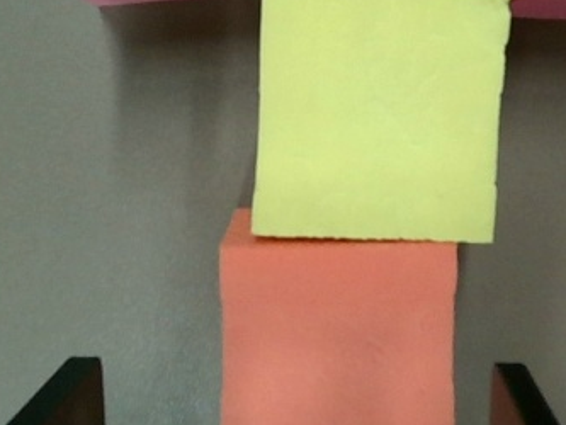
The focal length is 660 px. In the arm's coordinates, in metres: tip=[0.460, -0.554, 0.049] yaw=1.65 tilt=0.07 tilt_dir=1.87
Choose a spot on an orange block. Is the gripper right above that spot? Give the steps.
Orange block: pixel (335, 352)
Where the gripper would land: (298, 397)
Gap right in the picture: about 0.009 m
Gap up in the picture: about 0.012 m
Picture right, in the arm's axes = (cos(yaw), sin(yaw)) = (cos(1.65), sin(1.65)) = (-0.079, 0.997)
Picture up, in the arm's axes = (-sin(yaw), cos(yaw)) = (-0.997, -0.079)
Move = gap right * picture right + gap up * picture up = 0.009 * (-0.079, 0.997) + 0.012 * (-0.997, -0.079) = (-0.013, 0.008) m
Goal = tip + move = (0.460, -0.554) + (-0.013, 0.008) = (0.447, -0.546) m
Length of the move = sqrt((-0.013)^2 + 0.008^2) = 0.015 m
Lined up (within 0.02 m)? 0.015 < 0.02, so yes
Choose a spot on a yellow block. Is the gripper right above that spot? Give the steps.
Yellow block: pixel (383, 102)
Where the gripper would land: (298, 397)
Gap right in the picture: about 0.022 m
Gap up in the picture: about 0.073 m
Picture right, in the arm's axes = (cos(yaw), sin(yaw)) = (cos(1.65), sin(1.65)) = (-0.079, 0.997)
Picture up, in the arm's axes = (-sin(yaw), cos(yaw)) = (-0.997, -0.079)
Move = gap right * picture right + gap up * picture up = 0.022 * (-0.079, 0.997) + 0.073 * (-0.997, -0.079) = (-0.075, 0.016) m
Goal = tip + move = (0.460, -0.554) + (-0.075, 0.016) = (0.385, -0.538) m
Length of the move = sqrt((-0.075)^2 + 0.016^2) = 0.077 m
Lined up (within 0.02 m)? 0.077 >= 0.02, so no
